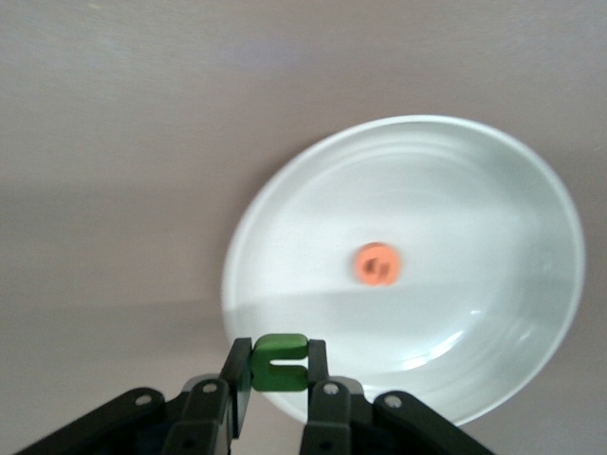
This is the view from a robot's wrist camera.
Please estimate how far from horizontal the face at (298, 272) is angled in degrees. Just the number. 6
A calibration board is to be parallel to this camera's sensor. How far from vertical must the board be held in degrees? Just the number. 73
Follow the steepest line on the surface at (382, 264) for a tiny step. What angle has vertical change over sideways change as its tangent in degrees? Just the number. 2
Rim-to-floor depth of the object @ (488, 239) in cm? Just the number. 1.9
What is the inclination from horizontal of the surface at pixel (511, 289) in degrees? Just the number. 18
